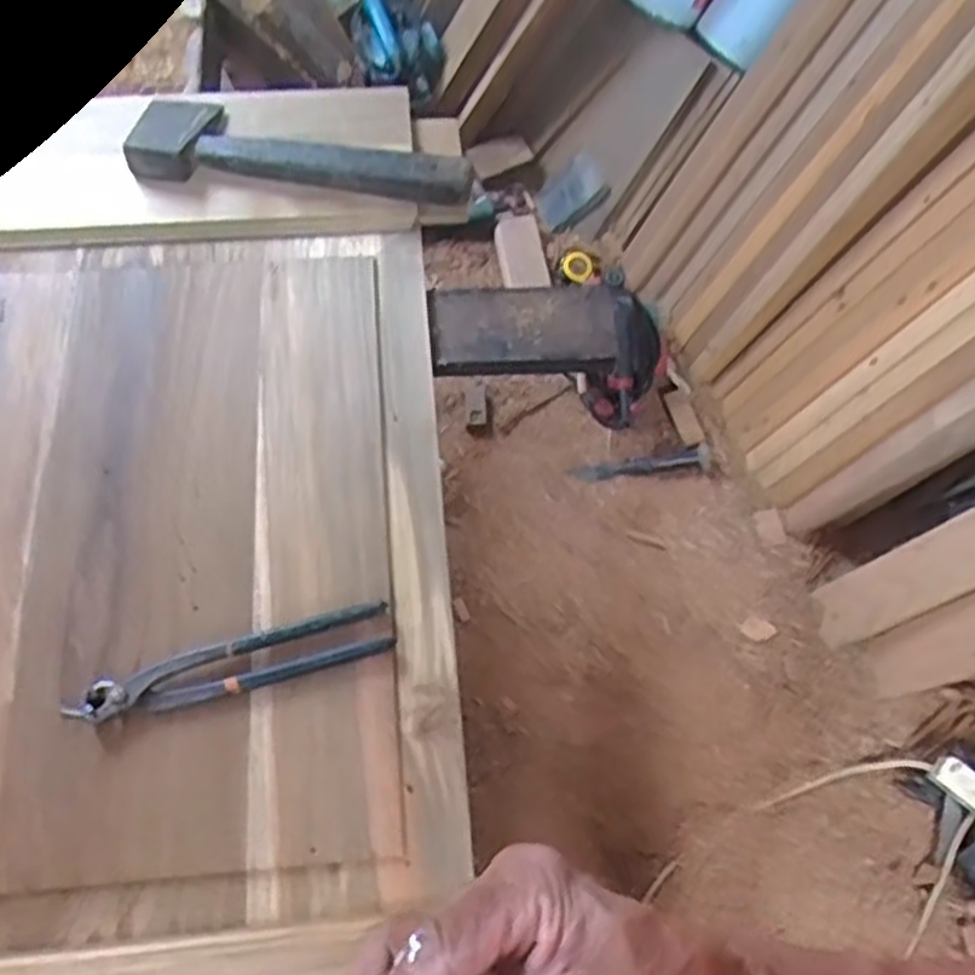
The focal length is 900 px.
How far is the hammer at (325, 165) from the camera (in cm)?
85.0
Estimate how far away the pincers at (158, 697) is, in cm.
64.9
